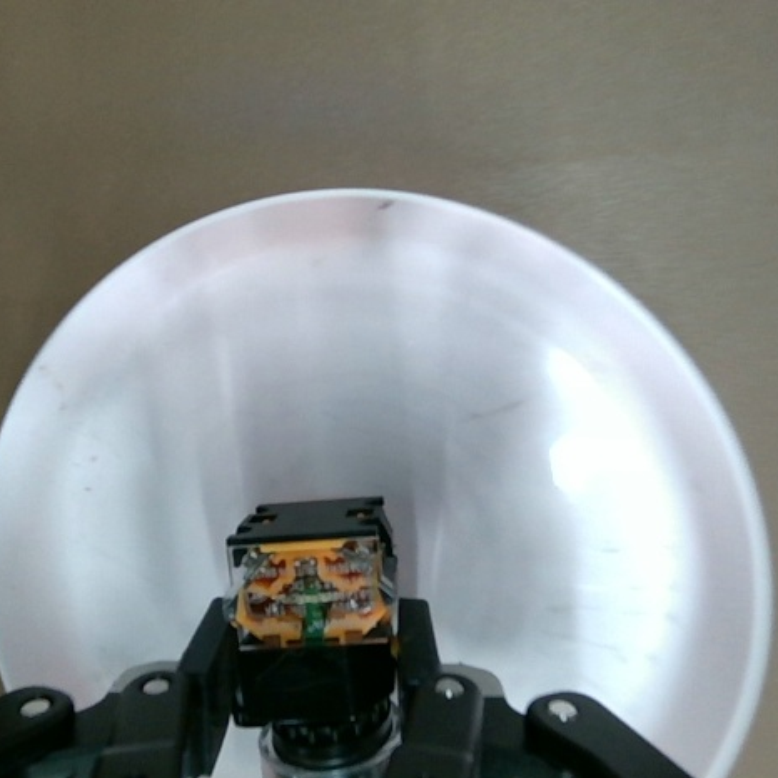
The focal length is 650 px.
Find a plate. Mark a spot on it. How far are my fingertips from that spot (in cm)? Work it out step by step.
Where the fingertips would meet: pixel (323, 639), depth ≈ 16.4 cm
Plate: pixel (331, 343), depth ≈ 16.1 cm
Ahead = object depth - fingertip depth = 16.1 - 16.4 = -0.3 cm
Right of the fingertips ≈ 0.2 cm
Down from the fingertips ≈ -7.5 cm
Straight-line distance = √(ahead² + right² + down²) = √((-0.3)² + 0.2² + (-7.5)²) = 7.5 cm
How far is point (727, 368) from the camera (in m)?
0.151
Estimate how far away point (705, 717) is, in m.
0.148
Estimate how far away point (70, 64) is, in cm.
16.3
